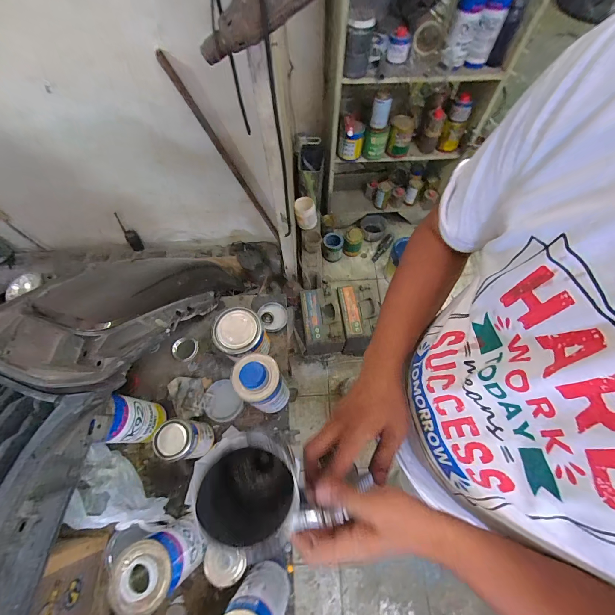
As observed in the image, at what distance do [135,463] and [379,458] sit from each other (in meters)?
0.576

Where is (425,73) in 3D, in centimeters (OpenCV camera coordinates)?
(42.1, -83.7, 105.2)

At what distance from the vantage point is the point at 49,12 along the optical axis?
68.5 centimetres

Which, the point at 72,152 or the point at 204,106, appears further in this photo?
the point at 72,152

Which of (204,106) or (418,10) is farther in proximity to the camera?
(418,10)

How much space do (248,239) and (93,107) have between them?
2.562 ft

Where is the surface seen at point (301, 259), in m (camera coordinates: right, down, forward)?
(-0.030, -0.234, 1.443)

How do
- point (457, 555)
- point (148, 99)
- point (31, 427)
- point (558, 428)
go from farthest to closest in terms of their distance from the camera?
point (148, 99) → point (31, 427) → point (457, 555) → point (558, 428)

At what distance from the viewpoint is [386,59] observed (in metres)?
1.117

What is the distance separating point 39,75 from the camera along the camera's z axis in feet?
2.768

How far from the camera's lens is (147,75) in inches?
31.97

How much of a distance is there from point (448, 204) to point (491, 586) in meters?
0.385

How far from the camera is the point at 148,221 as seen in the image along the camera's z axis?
138.1 centimetres

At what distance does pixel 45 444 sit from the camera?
0.418m

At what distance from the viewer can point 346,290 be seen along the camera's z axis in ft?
4.546

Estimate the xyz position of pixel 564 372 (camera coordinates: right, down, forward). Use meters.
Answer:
(0.174, 0.044, 0.199)

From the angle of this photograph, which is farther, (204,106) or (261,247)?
(261,247)

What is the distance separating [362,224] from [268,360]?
145.5 centimetres

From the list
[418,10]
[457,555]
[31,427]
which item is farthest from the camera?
[418,10]

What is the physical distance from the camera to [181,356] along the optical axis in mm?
728

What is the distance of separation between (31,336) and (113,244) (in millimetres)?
1236

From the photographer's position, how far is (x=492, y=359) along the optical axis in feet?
0.890

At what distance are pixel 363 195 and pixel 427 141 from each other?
0.442 m
